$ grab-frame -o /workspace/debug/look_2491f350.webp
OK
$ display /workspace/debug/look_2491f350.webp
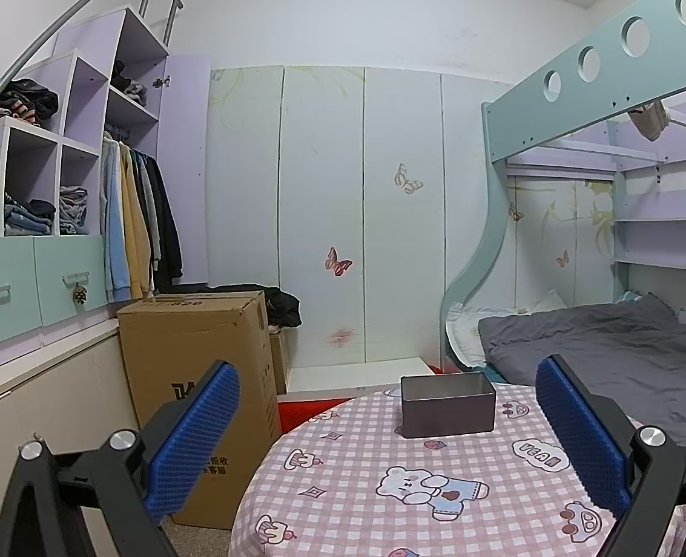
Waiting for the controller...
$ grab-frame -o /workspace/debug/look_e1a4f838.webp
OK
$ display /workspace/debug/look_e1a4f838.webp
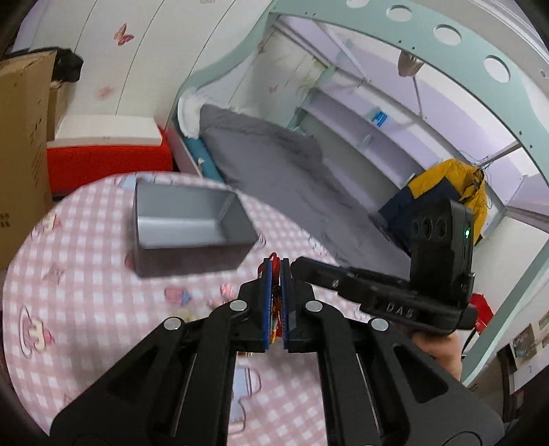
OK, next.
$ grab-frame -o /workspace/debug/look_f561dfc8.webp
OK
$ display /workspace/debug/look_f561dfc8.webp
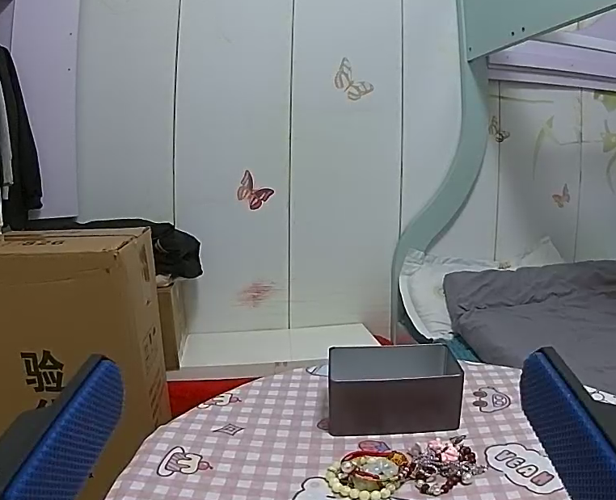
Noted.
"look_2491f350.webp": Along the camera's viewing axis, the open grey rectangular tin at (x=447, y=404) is 0.51 metres out.
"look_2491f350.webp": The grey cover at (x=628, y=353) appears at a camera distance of 1.09 metres.
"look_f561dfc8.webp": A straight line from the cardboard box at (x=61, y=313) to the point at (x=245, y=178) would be 0.86 metres long.
